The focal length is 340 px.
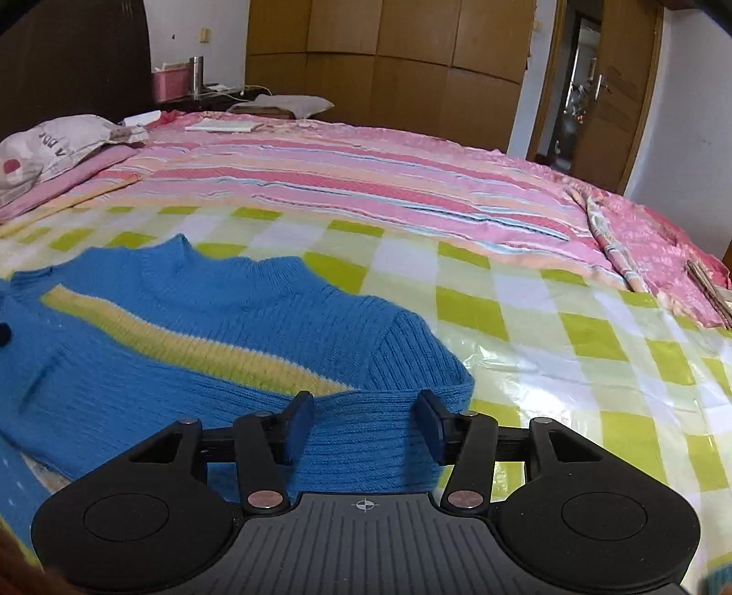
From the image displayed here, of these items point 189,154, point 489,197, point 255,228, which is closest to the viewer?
point 255,228

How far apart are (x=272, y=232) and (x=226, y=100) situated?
47.61 inches

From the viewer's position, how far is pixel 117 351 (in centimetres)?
16.4

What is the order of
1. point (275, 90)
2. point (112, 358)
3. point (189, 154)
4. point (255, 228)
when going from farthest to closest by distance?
point (275, 90), point (189, 154), point (255, 228), point (112, 358)

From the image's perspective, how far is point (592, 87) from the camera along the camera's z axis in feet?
4.549

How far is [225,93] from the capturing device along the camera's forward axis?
3.712 feet

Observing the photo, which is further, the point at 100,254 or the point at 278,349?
the point at 100,254

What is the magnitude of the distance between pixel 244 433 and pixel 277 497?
0.030 meters

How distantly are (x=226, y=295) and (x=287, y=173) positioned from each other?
0.345 m

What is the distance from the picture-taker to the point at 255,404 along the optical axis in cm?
14.8

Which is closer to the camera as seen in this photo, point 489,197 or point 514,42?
point 489,197

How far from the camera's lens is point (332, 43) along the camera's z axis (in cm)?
149.2

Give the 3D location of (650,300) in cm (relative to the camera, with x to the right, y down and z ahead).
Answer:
(33.7, -2.0, 30.2)

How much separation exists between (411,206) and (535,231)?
6.71 inches

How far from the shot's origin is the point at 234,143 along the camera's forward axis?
64.3cm

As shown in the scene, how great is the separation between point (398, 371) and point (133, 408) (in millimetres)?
136

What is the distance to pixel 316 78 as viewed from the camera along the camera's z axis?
1.651m

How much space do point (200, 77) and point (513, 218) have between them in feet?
4.516

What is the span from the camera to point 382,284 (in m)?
0.259

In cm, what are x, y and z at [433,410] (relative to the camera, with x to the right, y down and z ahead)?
(2.2, 3.1, 10.8)

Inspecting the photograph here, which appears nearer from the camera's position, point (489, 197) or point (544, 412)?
point (544, 412)

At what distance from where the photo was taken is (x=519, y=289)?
28.9 centimetres

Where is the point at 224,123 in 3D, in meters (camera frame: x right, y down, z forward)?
(-0.422, -0.572, 0.832)
